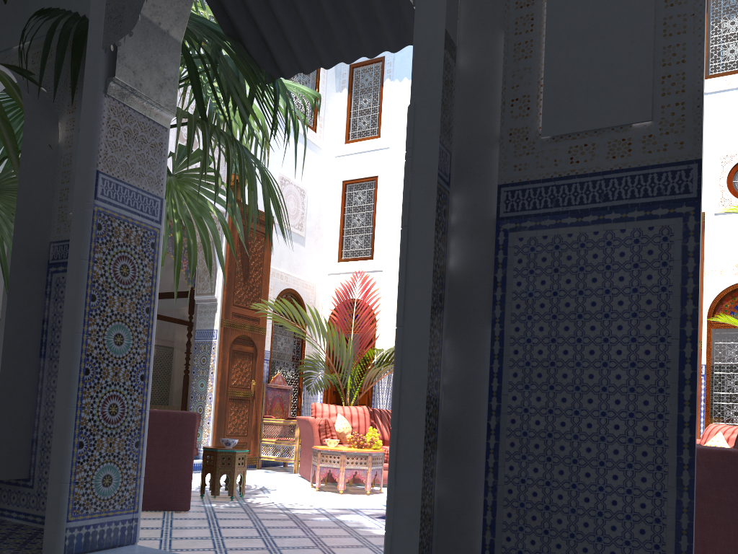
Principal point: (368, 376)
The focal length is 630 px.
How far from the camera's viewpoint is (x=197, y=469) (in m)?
5.62

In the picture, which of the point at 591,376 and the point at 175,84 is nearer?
the point at 591,376

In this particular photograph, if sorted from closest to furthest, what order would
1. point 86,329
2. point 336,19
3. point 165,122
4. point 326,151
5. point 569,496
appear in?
point 569,496
point 86,329
point 165,122
point 336,19
point 326,151

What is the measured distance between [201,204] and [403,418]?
2955 mm

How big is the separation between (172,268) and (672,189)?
841 cm

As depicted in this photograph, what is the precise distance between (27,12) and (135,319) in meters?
1.63

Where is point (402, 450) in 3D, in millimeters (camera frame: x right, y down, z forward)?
(74, 163, 1398)

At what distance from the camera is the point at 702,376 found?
5.49 m

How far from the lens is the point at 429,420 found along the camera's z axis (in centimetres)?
161

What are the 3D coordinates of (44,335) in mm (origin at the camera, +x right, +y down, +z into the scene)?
(-1272, -164, 2474)

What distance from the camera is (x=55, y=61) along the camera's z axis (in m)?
2.42

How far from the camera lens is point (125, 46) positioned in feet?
6.66

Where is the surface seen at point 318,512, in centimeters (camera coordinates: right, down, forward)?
(-30, 79, 370)

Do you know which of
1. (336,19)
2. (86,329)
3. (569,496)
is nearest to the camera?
(569,496)

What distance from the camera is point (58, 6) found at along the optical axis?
8.53ft

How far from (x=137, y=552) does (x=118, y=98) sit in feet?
4.81

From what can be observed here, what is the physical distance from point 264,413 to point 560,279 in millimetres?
5025

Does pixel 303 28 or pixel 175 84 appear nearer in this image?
pixel 175 84

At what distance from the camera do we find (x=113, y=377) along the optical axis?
205 centimetres

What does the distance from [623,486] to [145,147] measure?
6.04 feet

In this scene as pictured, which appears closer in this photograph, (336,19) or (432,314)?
(432,314)

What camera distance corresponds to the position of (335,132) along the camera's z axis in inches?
297

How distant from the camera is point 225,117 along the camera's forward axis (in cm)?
254
